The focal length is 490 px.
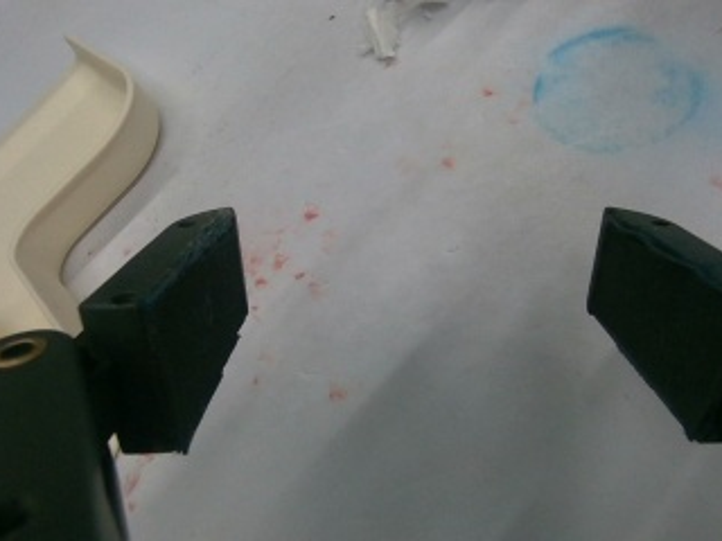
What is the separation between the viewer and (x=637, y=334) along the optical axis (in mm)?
83

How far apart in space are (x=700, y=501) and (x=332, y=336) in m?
0.090

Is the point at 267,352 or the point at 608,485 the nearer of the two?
the point at 608,485

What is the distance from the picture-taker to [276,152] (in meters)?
0.176

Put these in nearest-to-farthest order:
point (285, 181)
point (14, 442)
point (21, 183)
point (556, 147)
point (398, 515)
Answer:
point (14, 442) < point (398, 515) < point (556, 147) < point (285, 181) < point (21, 183)

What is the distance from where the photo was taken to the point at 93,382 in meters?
0.072

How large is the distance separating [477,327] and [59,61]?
0.265 m

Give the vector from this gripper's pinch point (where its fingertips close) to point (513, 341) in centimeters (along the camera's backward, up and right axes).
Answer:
(-1.0, -2.2, 2.5)

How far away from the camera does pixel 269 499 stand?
121mm

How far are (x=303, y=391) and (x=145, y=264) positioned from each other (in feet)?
0.198

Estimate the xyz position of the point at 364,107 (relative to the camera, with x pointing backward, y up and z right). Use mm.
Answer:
(-171, 57, 1)

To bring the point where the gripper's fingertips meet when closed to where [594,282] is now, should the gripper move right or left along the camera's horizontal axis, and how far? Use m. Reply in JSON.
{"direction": "right", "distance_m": 0.035}

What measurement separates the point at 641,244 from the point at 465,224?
0.060 metres

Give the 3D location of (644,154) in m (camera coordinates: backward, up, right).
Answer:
(-0.127, 0.031, 0.077)

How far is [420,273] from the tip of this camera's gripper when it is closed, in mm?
28

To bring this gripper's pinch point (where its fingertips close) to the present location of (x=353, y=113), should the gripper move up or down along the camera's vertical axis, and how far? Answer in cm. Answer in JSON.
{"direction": "up", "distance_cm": 5.0}

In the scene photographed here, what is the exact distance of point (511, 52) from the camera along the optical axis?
0.159m

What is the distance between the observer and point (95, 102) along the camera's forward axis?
229 mm

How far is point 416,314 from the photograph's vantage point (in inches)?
5.10

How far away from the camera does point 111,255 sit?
0.593 feet

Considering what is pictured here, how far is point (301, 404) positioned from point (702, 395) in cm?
9.1

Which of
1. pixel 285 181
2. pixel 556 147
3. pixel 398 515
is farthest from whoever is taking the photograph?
pixel 285 181

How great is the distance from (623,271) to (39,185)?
227 millimetres

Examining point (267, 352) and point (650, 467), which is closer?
point (650, 467)

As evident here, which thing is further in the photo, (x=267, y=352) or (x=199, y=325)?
(x=267, y=352)

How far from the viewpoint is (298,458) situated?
0.123m

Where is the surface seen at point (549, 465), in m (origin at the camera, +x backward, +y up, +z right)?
(-0.103, -0.042, 0.041)
